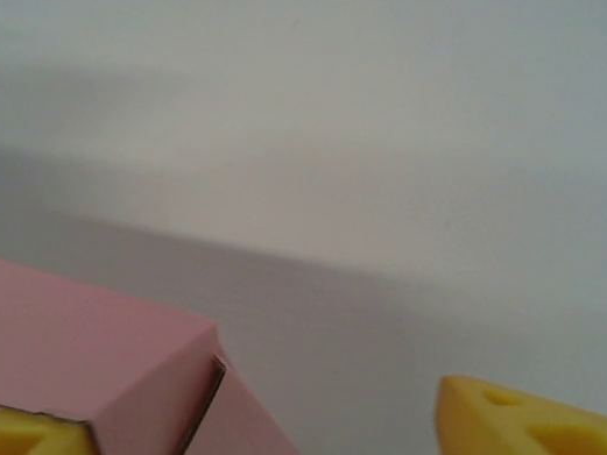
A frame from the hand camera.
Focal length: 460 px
Can you tell if pixel (71, 441) is more than 11 cm away from the camera? Return JSON.
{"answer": false}

How far does pixel (396, 240) lie from the point of view of this shot? (in cm) Return JSON.
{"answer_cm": 23.0}

Let me know the depth of pixel (482, 187). (in cm) Return JSON.
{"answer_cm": 24.2}

Of pixel (338, 239) and pixel (587, 350), which lies nearer to the camera? Return JSON.
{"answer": "pixel (587, 350)"}

How far off is pixel (501, 5) from whoever took this picture? (in cm) Return JSON.
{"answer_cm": 32.6}

